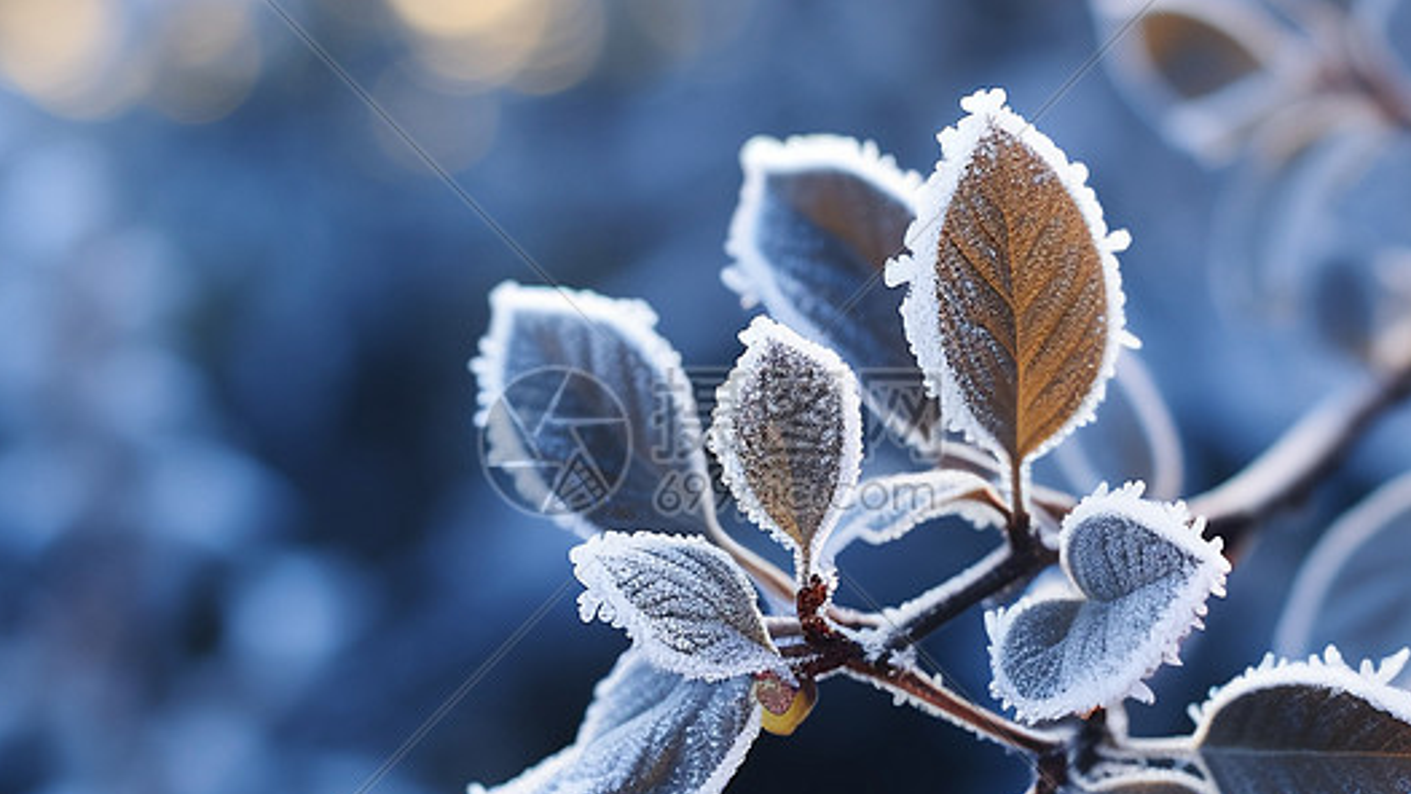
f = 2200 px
Input: How wide is the frosted leaf @ (1009, 285) where the fingers would close on it?
Output: About 1.6 centimetres.
Input: What's the depth of the cluster of frosted leaves @ (1055, 655) in this frame?
Output: About 15.6 centimetres.
Input: What's the biggest dimension of the frosted leaf @ (1009, 285)?
Output: About 2.7 centimetres.
